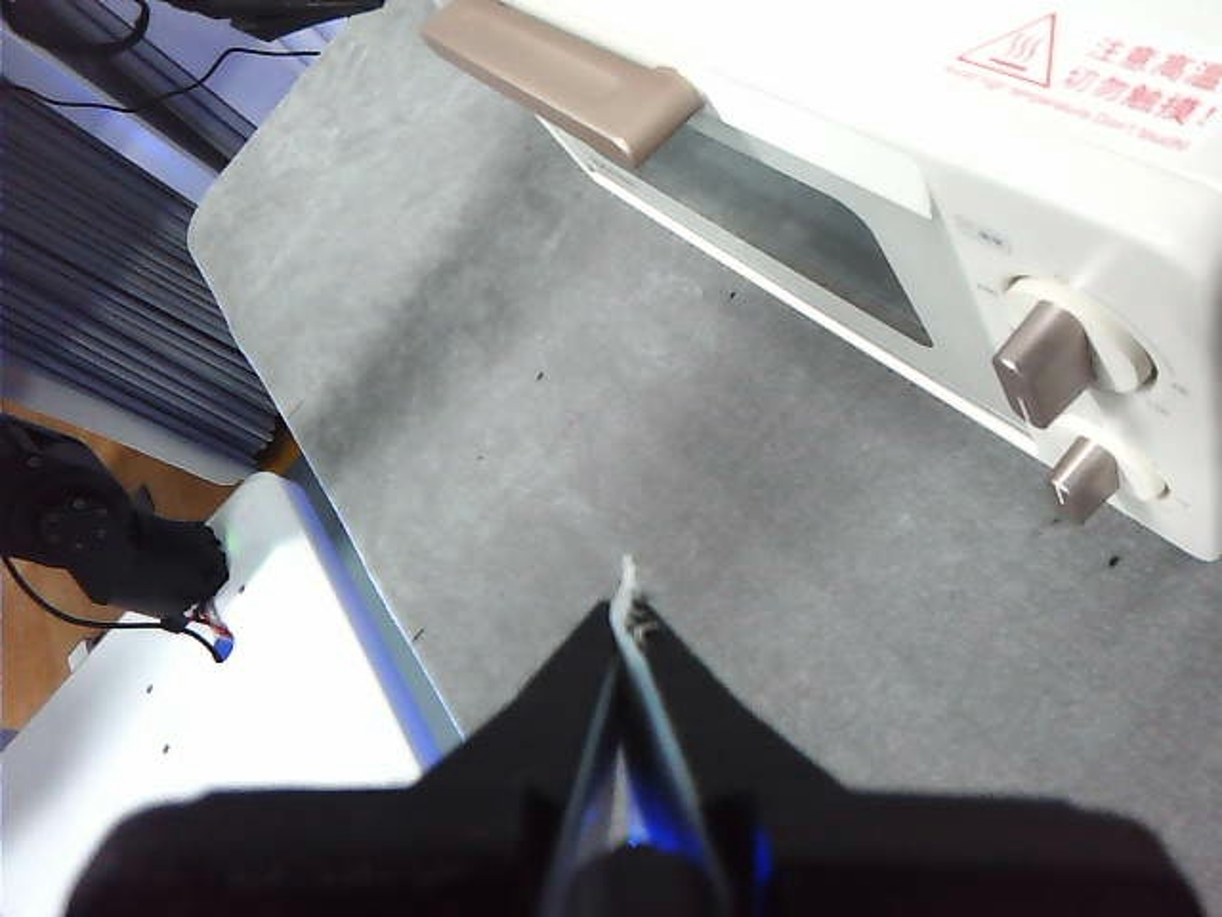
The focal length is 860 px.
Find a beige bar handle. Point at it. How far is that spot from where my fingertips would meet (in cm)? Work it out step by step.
Where the fingertips would meet: pixel (625, 621), depth ~ 13.4 cm
Beige bar handle: pixel (617, 104), depth ~ 24.6 cm
Forward = object depth - fingertip depth = 24.6 - 13.4 = 11.2 cm
Right of the fingertips ~ -0.2 cm
Down from the fingertips ~ -12.6 cm
Straight-line distance = sqrt(forward**2 + right**2 + down**2) = sqrt(11.2**2 + (-0.2)**2 + (-12.6)**2) = 16.9 cm
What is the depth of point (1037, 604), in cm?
31.9
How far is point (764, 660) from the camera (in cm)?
36.3
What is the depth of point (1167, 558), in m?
0.303
